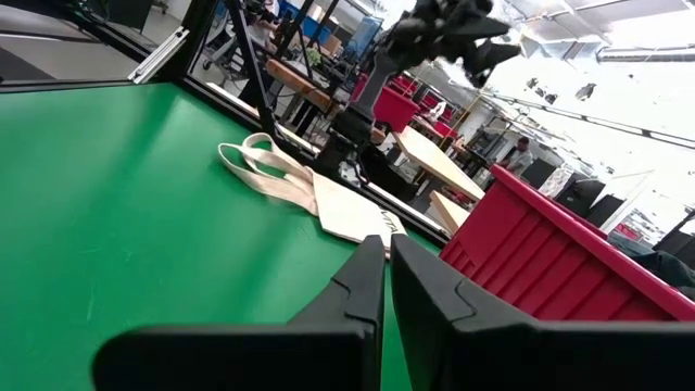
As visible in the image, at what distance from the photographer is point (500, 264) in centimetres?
47.7

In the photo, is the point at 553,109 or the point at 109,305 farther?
the point at 553,109

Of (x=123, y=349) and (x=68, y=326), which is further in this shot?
(x=68, y=326)

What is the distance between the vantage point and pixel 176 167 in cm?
45.4

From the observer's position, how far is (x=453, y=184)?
2041 millimetres

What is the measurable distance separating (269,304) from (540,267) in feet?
1.01

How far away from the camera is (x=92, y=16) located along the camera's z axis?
2.406ft

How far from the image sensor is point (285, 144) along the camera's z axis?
746 mm

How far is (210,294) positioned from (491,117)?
5.49 m

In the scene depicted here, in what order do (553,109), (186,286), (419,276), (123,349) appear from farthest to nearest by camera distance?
(553,109) → (186,286) → (419,276) → (123,349)

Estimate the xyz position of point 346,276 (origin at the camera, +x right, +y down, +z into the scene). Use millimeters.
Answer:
(0, 17, 75)

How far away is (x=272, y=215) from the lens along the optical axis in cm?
48.9

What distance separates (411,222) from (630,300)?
519 mm

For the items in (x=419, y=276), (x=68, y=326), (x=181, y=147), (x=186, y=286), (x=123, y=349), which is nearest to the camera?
(x=123, y=349)

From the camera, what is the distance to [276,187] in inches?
21.68

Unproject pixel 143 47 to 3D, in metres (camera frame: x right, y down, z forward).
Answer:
(-0.436, -0.322, 0.753)

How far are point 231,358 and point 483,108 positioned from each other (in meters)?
5.70

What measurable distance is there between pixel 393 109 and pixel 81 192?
87.25 inches

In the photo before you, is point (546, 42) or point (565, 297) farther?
point (546, 42)

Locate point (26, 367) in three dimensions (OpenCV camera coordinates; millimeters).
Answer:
(-172, 92, 189)

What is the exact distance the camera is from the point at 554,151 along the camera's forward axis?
16.501 feet

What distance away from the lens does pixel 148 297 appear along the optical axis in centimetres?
26.8

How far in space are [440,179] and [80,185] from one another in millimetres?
1884
